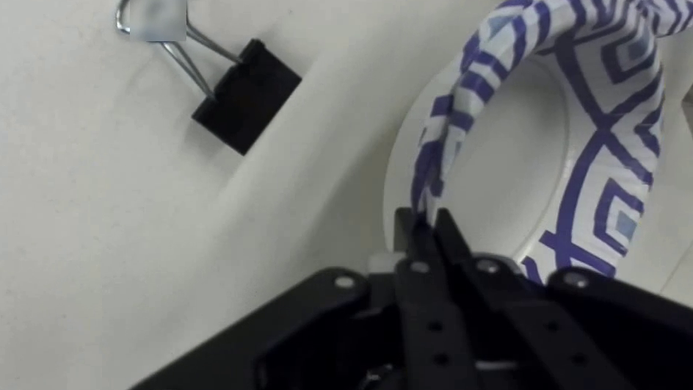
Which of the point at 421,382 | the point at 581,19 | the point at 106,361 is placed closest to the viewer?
the point at 421,382

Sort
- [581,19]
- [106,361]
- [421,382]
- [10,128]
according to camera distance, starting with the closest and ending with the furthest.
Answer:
[421,382] < [10,128] < [581,19] < [106,361]

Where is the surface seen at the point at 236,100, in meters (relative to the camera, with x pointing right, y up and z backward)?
(-0.036, 0.030, -0.171)

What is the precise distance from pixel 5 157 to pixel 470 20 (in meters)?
0.18

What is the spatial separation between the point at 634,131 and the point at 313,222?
0.453 ft

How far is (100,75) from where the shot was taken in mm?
154

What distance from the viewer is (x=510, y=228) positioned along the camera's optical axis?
0.849 feet

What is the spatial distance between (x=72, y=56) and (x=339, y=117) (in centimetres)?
9.7

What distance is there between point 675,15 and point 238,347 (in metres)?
0.26

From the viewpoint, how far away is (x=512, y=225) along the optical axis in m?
0.26

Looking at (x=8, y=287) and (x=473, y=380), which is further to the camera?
(x=8, y=287)

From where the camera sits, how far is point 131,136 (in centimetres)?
16.6

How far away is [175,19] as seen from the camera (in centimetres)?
15.9

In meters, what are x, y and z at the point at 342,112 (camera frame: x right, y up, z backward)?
(-0.002, 0.033, -0.210)

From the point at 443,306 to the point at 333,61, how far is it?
0.12 m

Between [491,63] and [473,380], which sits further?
[491,63]

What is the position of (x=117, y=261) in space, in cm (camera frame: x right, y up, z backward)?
(-7.7, -2.2, -17.9)

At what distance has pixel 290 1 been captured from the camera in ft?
0.59

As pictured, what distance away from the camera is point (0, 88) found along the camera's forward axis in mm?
141

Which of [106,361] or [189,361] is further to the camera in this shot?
[106,361]

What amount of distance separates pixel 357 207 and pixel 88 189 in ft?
0.36

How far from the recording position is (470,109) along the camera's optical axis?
146mm

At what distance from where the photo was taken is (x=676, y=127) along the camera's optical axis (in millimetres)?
384
